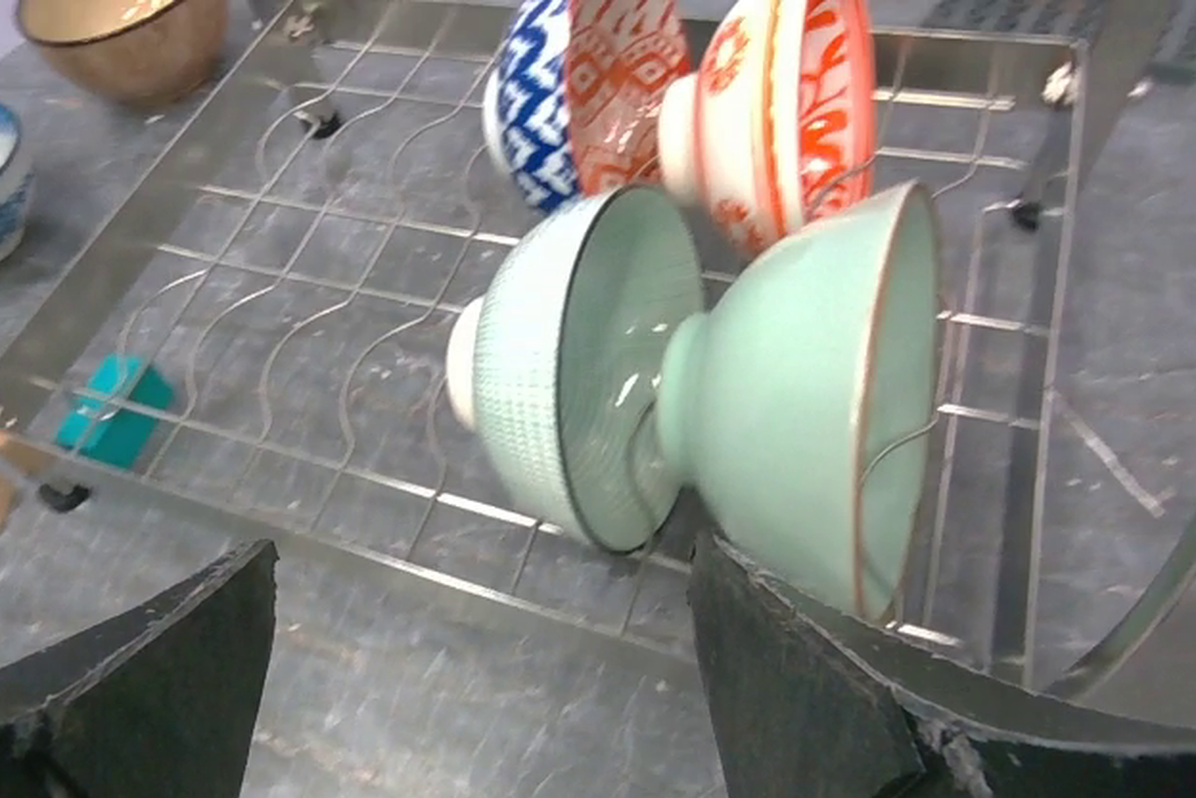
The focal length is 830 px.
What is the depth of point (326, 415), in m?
0.380
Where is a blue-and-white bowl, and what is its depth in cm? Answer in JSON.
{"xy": [531, 94], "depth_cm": 28.2}
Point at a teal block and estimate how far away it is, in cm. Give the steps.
Position in the image: (110, 419)
Edges: (88, 459), (145, 363)
Apparent span = √((145 - 88)² + (459 - 363)²) = 112 px
Physical span ≈ 5.0 cm
Depth = focal length × physical span / apparent span = 830 × 5.0 / 112 = 37.1 cm
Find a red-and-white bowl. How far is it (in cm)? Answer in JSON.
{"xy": [779, 104], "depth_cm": 25.2}
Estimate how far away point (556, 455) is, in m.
0.215
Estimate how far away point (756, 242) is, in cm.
28.4
